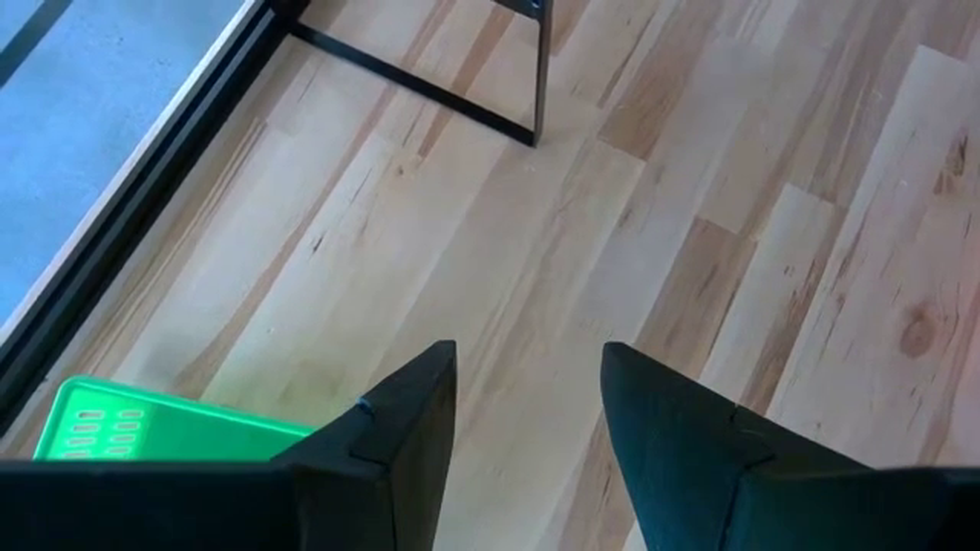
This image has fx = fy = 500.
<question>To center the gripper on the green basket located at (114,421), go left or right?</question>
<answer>Left</answer>
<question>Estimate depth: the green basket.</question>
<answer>0.282 m</answer>
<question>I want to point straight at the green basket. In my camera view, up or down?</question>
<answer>Down</answer>
